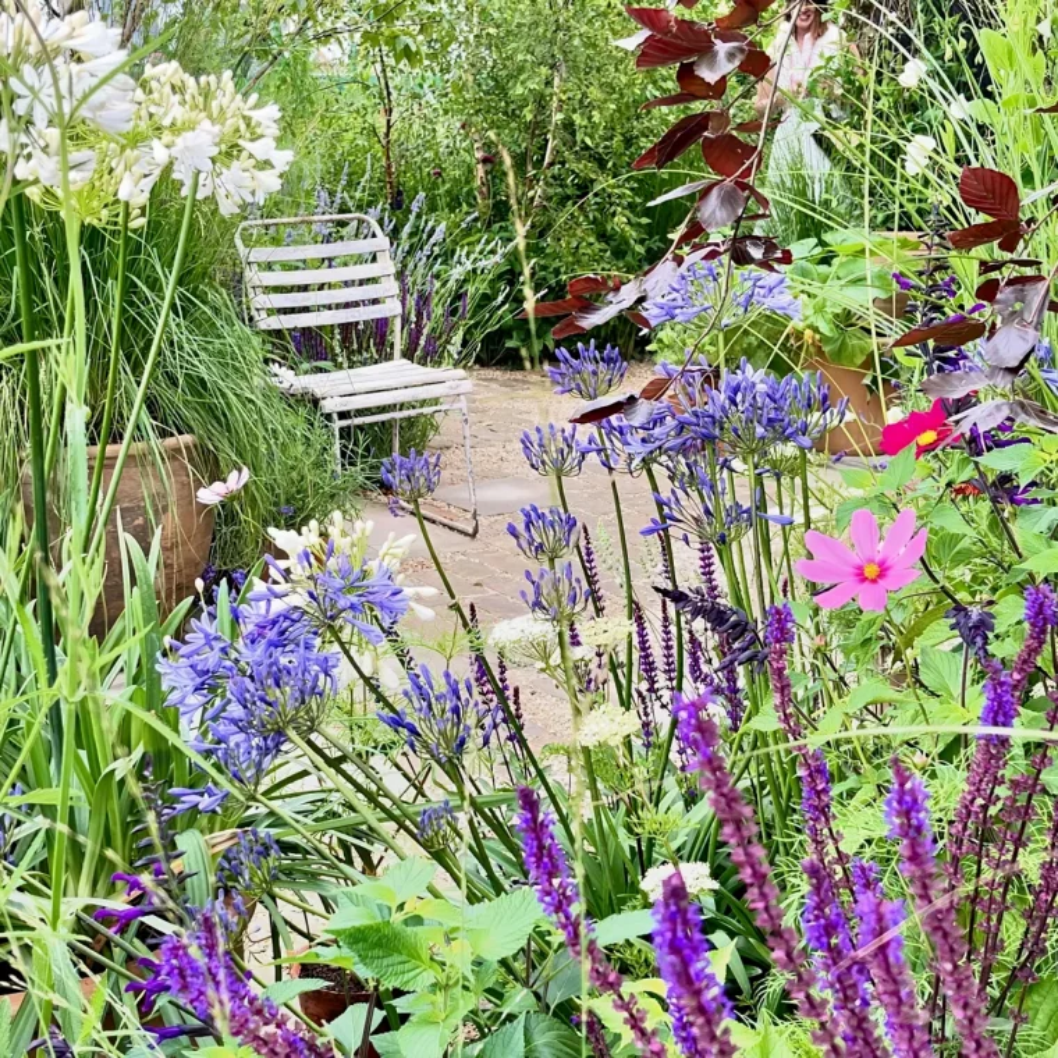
which one is more distant the white metal chair at x=350, y=302 or the lavender flower spike at x=574, y=915 the white metal chair
Say the depth of the blue agapanthus flower at x=245, y=689. approx. 1.81 metres
At what distance from the camera does the spot at pixel x=205, y=128 appear? approx. 2.00 metres
Between the spot at pixel x=322, y=583 and the spot at pixel x=162, y=455, what's closest to the camera? the spot at pixel x=322, y=583
